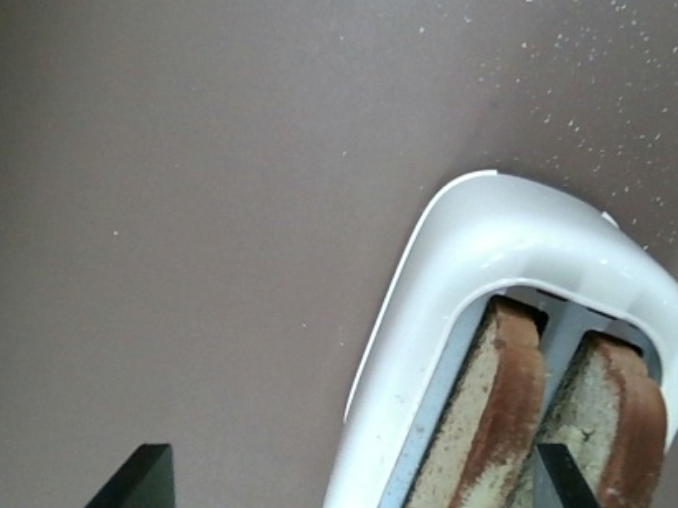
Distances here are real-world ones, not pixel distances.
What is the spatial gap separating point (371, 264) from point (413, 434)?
0.165m

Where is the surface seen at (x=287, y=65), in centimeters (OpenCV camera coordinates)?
(-3.2, -12.0, 40.3)

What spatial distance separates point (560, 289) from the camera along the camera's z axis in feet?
0.807

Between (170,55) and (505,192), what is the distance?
23.4cm

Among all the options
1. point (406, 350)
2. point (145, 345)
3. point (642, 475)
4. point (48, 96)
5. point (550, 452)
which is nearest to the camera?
point (550, 452)

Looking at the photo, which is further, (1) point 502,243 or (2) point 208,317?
(2) point 208,317

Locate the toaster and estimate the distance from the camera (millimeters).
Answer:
(525,236), 249 millimeters

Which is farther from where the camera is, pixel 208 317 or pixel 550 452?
pixel 208 317

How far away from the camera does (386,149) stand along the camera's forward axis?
1.333 feet

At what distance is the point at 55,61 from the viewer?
16.80 inches

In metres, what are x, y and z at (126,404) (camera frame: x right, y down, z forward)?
(-0.153, 0.108, 0.482)

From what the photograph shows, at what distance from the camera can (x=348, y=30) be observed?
392mm

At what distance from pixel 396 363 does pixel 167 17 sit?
0.899 feet

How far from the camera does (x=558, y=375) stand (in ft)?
0.856

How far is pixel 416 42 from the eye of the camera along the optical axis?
0.387 metres

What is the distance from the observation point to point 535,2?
0.370 m

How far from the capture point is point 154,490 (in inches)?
5.80
